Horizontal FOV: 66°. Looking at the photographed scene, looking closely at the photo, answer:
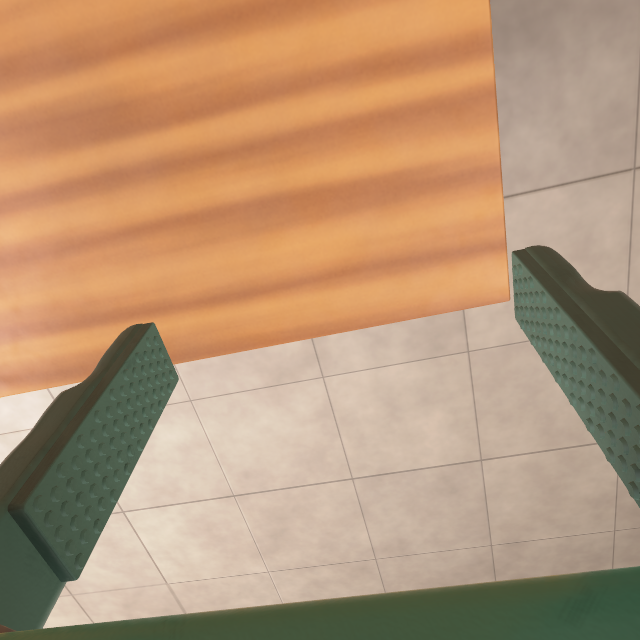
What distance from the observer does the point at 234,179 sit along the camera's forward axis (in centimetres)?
37.4

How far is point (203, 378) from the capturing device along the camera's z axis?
5.154 ft

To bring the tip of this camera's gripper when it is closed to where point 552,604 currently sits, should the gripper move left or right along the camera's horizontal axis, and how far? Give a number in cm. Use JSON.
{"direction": "right", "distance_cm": 1.6}

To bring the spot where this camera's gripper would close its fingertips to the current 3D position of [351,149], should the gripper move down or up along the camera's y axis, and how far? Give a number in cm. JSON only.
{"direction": "up", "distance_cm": 12.5}

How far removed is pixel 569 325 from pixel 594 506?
203.1 cm

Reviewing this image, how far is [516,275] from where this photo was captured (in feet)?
0.433

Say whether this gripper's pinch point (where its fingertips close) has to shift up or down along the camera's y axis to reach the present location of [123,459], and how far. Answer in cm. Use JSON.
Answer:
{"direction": "down", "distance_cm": 3.4}

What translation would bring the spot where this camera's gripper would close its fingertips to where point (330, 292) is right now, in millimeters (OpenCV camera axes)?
(6, -23, 269)

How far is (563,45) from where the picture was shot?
1.096 metres

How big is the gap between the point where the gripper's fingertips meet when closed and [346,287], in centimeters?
26.8

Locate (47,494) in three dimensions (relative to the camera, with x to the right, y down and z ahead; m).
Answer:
(-0.052, 0.033, 0.094)

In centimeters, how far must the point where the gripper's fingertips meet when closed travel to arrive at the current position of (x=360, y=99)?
25.2

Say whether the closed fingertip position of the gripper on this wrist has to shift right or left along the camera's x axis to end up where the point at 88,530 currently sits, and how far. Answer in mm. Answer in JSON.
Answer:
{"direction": "left", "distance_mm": 52}

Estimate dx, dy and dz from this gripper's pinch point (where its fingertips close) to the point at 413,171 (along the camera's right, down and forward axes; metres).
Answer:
(0.066, -0.111, 0.219)

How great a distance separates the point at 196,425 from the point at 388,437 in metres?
0.652

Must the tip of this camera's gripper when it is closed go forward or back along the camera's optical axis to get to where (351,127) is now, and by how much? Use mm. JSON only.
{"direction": "forward", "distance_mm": 206}

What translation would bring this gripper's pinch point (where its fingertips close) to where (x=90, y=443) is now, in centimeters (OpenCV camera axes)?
(-5.4, 2.7, -3.7)

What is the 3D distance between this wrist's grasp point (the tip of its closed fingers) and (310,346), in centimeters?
135.4

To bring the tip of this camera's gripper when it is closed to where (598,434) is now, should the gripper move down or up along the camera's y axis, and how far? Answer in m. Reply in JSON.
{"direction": "down", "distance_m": 0.022}

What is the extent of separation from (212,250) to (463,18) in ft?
0.797
